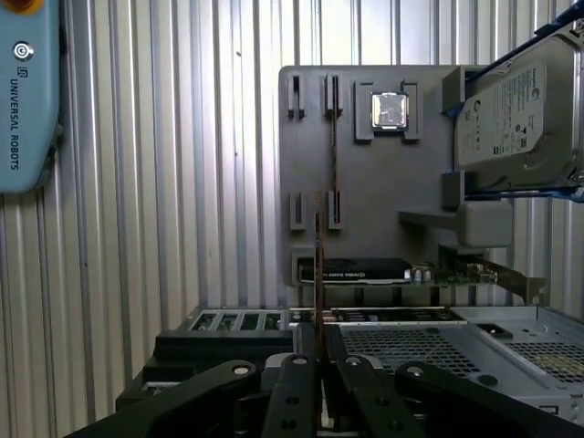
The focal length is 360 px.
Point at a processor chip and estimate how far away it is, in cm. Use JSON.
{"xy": [390, 109], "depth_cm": 34.0}
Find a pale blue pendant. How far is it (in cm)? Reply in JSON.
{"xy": [27, 91], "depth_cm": 31.4}
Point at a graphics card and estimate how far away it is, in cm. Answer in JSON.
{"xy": [365, 270], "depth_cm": 28.9}
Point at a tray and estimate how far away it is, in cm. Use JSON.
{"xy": [365, 182], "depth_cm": 35.5}
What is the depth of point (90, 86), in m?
0.351
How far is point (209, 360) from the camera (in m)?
0.220
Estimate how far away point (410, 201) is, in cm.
35.7
